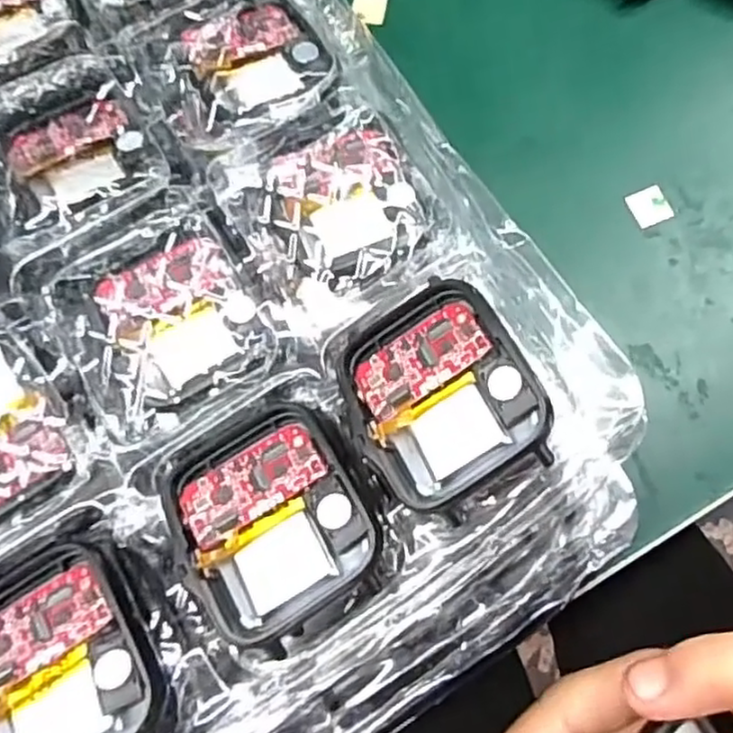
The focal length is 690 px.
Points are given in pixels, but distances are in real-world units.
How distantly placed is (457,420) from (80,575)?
0.287 feet

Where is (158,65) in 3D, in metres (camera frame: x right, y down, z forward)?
(-0.054, -0.082, 0.193)

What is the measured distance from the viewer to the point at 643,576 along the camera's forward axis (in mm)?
515

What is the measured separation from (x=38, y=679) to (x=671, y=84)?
0.978 feet

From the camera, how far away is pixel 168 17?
0.637 ft

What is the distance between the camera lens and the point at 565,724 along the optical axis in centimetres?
19.1

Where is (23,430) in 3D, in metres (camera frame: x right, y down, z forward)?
(-0.079, 0.014, 0.182)

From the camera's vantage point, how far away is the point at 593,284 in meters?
0.261

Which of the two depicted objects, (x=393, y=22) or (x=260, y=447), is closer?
(x=260, y=447)

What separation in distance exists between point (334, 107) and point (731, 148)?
18.7cm

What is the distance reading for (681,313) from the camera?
0.832 feet

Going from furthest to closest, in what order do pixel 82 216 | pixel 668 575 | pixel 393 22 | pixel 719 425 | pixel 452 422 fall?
pixel 668 575 > pixel 393 22 > pixel 719 425 > pixel 82 216 > pixel 452 422

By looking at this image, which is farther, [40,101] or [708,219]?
[708,219]

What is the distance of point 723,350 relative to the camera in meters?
0.248

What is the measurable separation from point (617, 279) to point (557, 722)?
0.158 metres

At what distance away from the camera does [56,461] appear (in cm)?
17.9

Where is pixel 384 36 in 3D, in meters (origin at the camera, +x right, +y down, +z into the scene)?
(0.010, -0.150, 0.304)

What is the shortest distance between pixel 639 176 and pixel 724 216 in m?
0.039

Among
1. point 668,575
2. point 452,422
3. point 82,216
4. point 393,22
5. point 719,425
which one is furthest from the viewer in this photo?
point 668,575

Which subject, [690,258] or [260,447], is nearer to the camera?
[260,447]

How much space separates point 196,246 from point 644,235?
178 millimetres

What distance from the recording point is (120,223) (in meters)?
0.184

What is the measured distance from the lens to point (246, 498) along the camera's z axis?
159 millimetres
